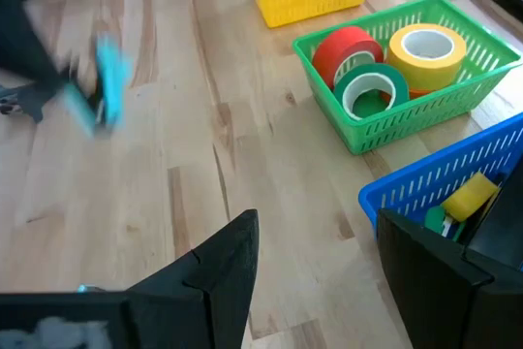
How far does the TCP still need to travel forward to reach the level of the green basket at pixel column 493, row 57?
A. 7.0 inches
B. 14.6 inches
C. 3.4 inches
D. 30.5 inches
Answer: A.
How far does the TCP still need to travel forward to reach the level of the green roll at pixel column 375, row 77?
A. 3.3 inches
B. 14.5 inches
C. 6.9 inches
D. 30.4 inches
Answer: C.
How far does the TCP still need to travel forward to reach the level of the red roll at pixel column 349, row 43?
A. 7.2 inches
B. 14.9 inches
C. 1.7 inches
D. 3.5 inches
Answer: A.
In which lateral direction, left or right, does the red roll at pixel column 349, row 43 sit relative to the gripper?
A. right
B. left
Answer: A.
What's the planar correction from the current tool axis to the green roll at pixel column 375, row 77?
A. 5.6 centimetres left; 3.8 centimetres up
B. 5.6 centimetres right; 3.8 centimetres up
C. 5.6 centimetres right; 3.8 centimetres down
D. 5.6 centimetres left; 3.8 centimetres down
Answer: B.
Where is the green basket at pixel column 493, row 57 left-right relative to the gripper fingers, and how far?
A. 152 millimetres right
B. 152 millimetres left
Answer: A.
